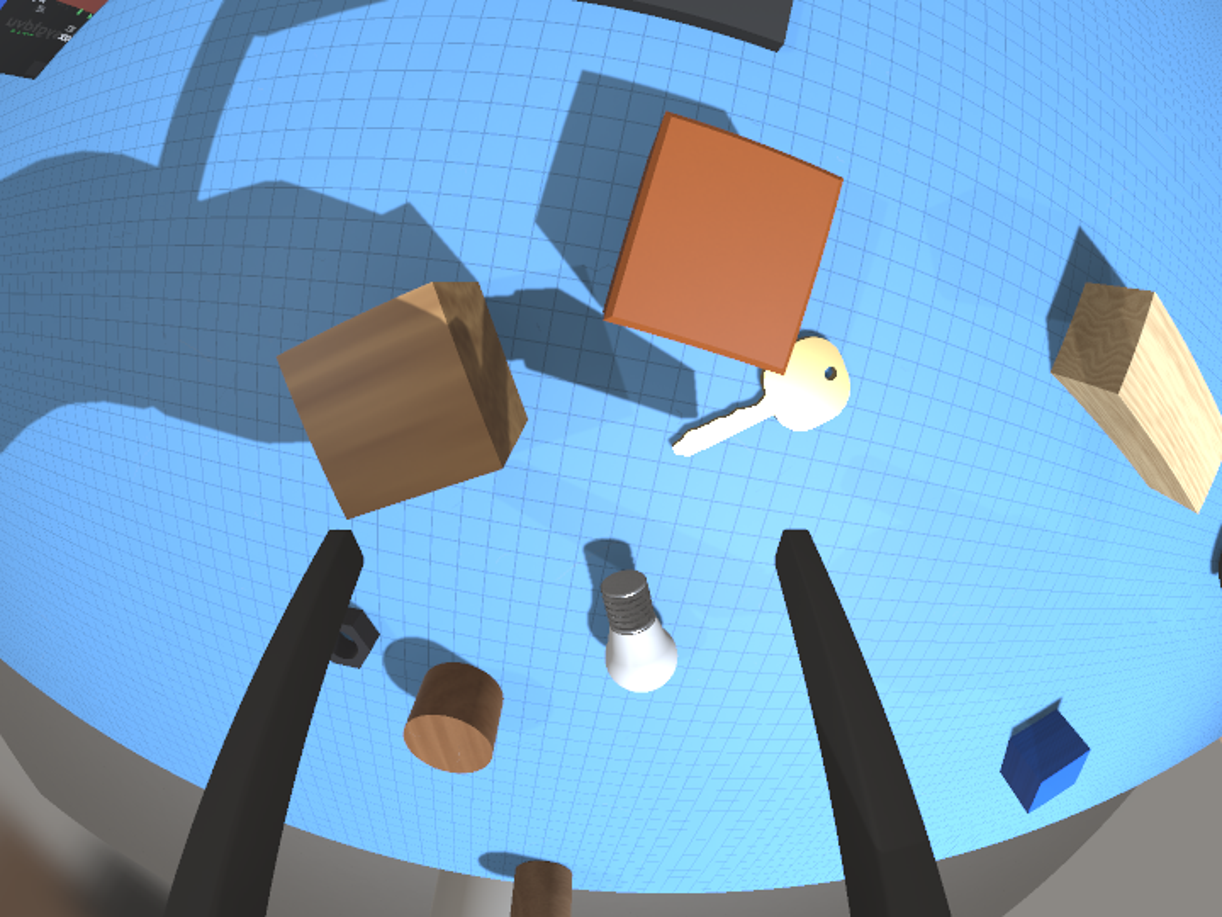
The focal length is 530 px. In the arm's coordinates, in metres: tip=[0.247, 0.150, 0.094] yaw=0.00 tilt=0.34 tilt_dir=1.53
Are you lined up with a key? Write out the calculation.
Key: at (783, 398)
Going straight down, the gripper lands at: (571, 474)
Offset right in the picture ≈ 0.059 m
Offset up in the picture ≈ 0.022 m
Picture right, in the arm's axes = (cos(yaw), sin(yaw)) = (cos(0.00), sin(0.00)) = (1.000, 0.000)
Picture up, in the arm's axes = (-sin(yaw), cos(yaw)) = (0.000, 1.000)
Move = offset right × picture right + offset up × picture up = 0.059 × (1.000, 0.000) + 0.022 × (0.000, 1.000) = (0.059, 0.022) m
Target = tip + move = (0.247, 0.150) + (0.059, 0.022) = (0.306, 0.172) m
Length of the move = √(0.059² + 0.022²) = 0.063 m
Lined up (within 0.02 m)? 0.063 ≥ 0.02, so no
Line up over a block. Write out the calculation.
Block: at (406, 398)
Going straight down, the gripper lands at: (571, 474)
Offset right in the picture ≈ -0.030 m
Offset up in the picture ≈ 0.032 m
Picture right, in the arm's axes = (cos(yaw), sin(yaw)) = (cos(0.00), sin(0.00)) = (1.000, 0.000)
Picture up, in the arm's axes = (-sin(yaw), cos(yaw)) = (0.000, 1.000)
Move = offset right × picture right + offset up × picture up = -0.030 × (1.000, 0.000) + 0.032 × (0.000, 1.000) = (-0.030, 0.032) m
Target = tip + move = (0.247, 0.150) + (-0.030, 0.032) = (0.217, 0.182) m
Length of the move = √((-0.030)² + 0.032²) = 0.044 m
Lined up before moving (within 0.02 m)? 0.044 ≥ 0.02, so no
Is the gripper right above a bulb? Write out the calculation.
Bulb: at (635, 634)
Going straight down, the gripper lands at: (571, 474)
Offset right in the picture ≈ 0.018 m
Offset up in the picture ≈ -0.042 m
Picture right, in the arm's axes = (cos(yaw), sin(yaw)) = (cos(0.00), sin(0.00)) = (1.000, 0.000)
Picture up, in the arm's axes = (-sin(yaw), cos(yaw)) = (0.000, 1.000)
Move = offset right × picture right + offset up × picture up = 0.018 × (1.000, 0.000) + (-0.042) × (0.000, 1.000) = (0.018, -0.042) m
Target = tip + move = (0.247, 0.150) + (0.018, -0.042) = (0.265, 0.108) m
Length of the move = √(0.018² + (-0.042)²) = 0.046 m
Lined up (within 0.02 m)? 0.046 ≥ 0.02, so no
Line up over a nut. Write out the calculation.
Nut: at (362, 635)
Going straight down, the gripper lands at: (571, 474)
Offset right in the picture ≈ -0.073 m
Offset up in the picture ≈ -0.054 m
Picture right, in the arm's axes = (cos(yaw), sin(yaw)) = (cos(0.00), sin(0.00)) = (1.000, 0.000)
Picture up, in the arm's axes = (-sin(yaw), cos(yaw)) = (0.000, 1.000)
Move = offset right × picture right + offset up × picture up = -0.073 × (1.000, 0.000) + (-0.054) × (0.000, 1.000) = (-0.073, -0.054) m
Target = tip + move = (0.247, 0.150) + (-0.073, -0.054) = (0.174, 0.096) m
Length of the move = √((-0.073)² + (-0.054)²) = 0.091 m
Lined up before moving (within 0.02 m)? 0.091 ≥ 0.02, so no
